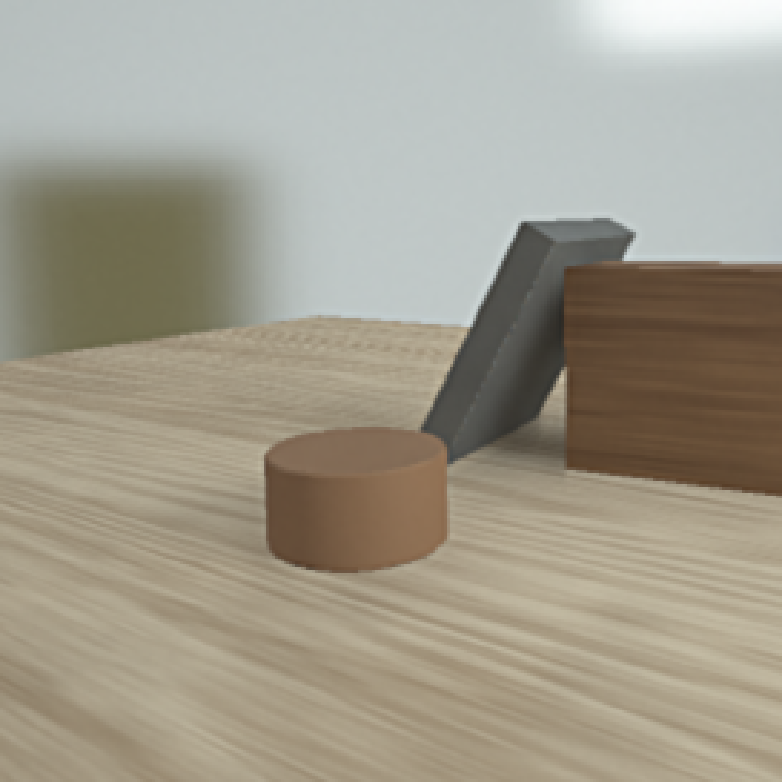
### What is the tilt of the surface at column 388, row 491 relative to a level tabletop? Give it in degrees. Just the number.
90

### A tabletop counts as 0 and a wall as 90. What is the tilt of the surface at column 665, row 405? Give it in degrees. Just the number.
90

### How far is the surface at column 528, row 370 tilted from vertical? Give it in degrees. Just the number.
29

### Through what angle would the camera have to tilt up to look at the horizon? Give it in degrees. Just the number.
11

